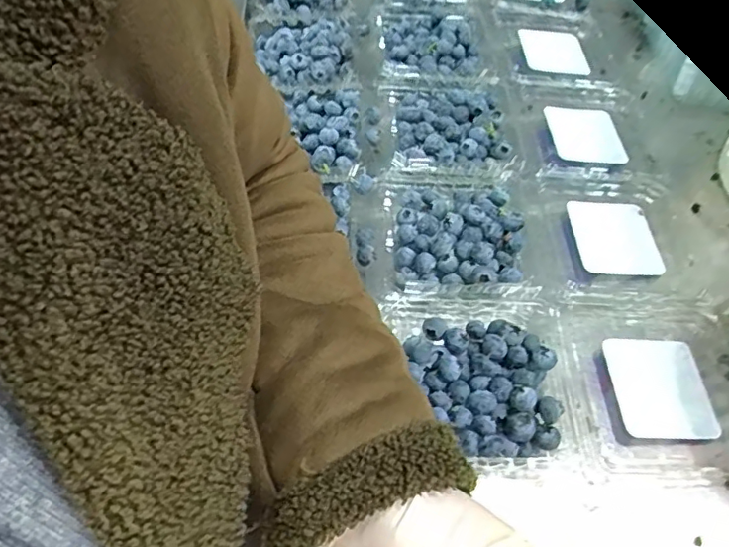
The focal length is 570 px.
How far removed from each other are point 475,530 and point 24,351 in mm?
161

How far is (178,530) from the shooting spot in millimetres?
173

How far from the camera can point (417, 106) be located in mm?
508

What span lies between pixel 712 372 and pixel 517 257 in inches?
6.49

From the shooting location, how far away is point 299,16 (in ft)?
1.970

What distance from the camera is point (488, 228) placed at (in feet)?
1.412

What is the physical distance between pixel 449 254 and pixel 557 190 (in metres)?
0.126

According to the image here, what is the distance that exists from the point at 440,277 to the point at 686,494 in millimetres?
211

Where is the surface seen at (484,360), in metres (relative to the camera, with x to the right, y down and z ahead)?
(0.077, 0.056, 0.365)

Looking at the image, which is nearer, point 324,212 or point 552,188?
point 324,212

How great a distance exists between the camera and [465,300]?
40.5 centimetres

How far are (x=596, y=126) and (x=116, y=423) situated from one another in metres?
0.508

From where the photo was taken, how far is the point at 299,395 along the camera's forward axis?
23.6 centimetres

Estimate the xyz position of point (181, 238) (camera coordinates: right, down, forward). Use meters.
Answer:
(-0.054, -0.010, 0.168)

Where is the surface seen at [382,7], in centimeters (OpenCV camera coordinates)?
(2.0, -28.9, 61.6)

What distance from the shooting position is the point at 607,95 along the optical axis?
1.827 feet

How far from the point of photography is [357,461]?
0.694 ft

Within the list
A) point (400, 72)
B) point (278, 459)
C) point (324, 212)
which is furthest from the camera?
point (400, 72)

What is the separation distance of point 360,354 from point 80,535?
0.403 feet

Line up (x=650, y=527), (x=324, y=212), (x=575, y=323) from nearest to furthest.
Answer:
(x=324, y=212), (x=650, y=527), (x=575, y=323)

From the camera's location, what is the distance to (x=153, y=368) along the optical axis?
163mm

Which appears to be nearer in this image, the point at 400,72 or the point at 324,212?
the point at 324,212

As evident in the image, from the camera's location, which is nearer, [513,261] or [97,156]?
[97,156]
